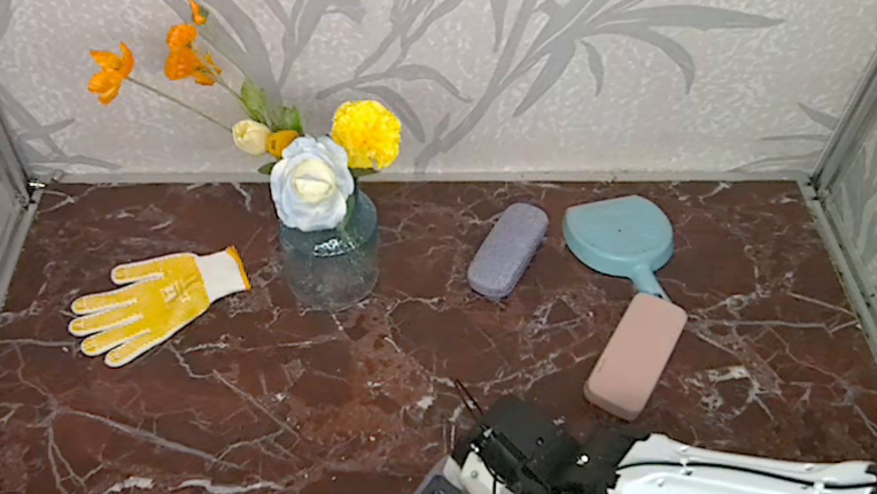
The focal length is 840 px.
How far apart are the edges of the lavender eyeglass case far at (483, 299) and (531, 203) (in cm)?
15.8
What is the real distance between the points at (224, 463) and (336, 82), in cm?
52.4
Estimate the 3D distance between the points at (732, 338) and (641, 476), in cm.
51.9
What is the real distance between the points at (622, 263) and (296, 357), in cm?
45.0
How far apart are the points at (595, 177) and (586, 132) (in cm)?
7.4
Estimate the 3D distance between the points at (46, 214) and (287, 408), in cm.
48.8
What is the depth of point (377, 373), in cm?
102.5
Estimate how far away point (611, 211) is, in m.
1.189
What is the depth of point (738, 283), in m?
1.127
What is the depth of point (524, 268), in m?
1.116
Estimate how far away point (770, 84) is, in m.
1.162
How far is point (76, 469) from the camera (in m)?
0.950
